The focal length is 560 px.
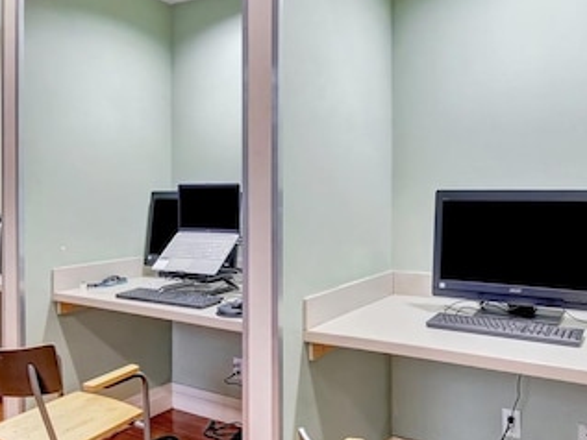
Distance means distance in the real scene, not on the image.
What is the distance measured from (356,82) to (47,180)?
58.6 inches

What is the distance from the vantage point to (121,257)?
300cm

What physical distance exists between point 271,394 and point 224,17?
6.94ft

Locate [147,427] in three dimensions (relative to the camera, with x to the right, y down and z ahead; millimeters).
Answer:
(-529, 752, 2018)

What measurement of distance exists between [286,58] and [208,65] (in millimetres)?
1474

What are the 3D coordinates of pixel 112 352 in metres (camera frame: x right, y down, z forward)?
(-0.95, 0.70, 2.93)

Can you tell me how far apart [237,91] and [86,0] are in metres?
0.86

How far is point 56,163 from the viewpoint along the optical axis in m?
2.63

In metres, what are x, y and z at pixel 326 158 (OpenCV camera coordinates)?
(0.12, -0.23, 2.02)

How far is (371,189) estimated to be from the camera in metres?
2.37

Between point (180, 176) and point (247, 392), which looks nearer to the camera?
point (247, 392)

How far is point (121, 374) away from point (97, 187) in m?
1.16

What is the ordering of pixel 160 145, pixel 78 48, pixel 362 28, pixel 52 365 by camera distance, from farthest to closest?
pixel 160 145
pixel 78 48
pixel 362 28
pixel 52 365

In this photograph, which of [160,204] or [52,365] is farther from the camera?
[160,204]

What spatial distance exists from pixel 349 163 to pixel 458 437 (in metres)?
1.28

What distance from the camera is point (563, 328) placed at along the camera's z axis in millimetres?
1866

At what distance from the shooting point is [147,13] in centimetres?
313

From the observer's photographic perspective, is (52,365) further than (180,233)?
No

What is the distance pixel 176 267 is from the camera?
2.65 m

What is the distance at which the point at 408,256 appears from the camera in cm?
256

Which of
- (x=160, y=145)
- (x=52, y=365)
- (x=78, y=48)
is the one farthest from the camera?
(x=160, y=145)

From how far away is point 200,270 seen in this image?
258 centimetres

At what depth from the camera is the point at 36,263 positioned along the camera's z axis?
2537 mm
